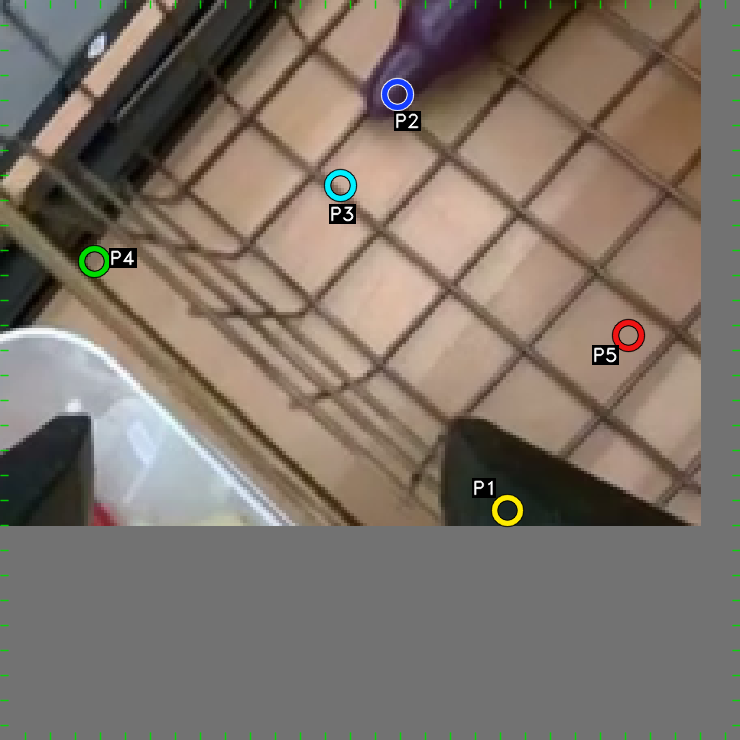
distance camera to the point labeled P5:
10.1 inches
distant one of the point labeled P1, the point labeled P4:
the point labeled P4
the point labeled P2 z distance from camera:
10.0 inches
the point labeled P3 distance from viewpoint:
10.6 inches
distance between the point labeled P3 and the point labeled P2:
1.2 inches
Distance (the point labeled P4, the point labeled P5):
5.9 inches
